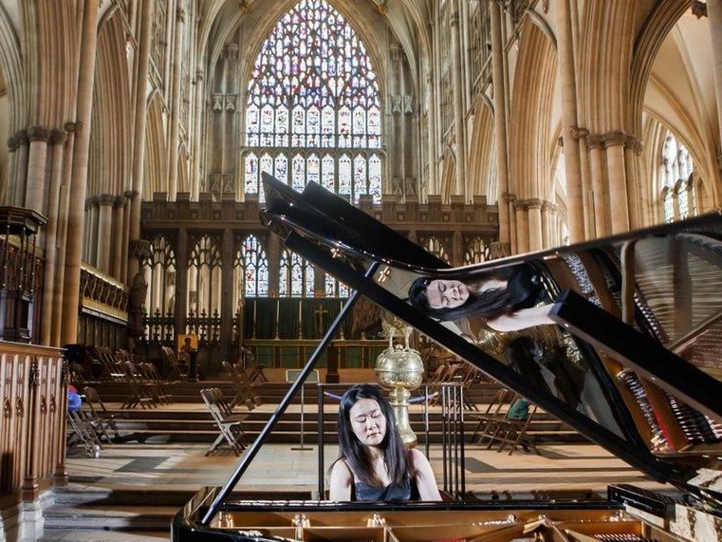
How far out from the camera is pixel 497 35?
54.7ft

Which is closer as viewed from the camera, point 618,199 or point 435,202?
point 618,199

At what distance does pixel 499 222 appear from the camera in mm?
16850

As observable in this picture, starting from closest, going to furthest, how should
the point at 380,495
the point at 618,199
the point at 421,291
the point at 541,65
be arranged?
the point at 421,291
the point at 380,495
the point at 618,199
the point at 541,65

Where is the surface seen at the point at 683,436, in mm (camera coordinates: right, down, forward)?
(822, 421, 1793)

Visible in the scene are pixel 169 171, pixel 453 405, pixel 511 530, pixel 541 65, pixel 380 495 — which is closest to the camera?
pixel 511 530

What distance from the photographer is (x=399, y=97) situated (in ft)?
96.9

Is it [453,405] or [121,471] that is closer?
[453,405]

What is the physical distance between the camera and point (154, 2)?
18631 millimetres

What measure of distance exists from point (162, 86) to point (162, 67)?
551mm

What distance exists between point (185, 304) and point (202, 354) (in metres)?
1.24

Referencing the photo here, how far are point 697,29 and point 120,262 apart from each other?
13.6 meters

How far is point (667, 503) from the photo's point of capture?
6.82ft

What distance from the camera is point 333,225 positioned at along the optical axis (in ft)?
5.82

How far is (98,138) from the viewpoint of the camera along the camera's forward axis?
16.3m

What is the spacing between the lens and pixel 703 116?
16268mm

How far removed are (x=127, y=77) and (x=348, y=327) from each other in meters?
7.53

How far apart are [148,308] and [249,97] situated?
14558 millimetres

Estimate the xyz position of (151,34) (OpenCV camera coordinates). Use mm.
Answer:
(-5234, -5911, 17998)

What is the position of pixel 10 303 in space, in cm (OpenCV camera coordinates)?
(-426, 39, 888)

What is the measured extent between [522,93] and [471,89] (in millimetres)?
4553

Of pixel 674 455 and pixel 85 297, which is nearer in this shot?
pixel 674 455

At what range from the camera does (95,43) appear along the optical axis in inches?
504
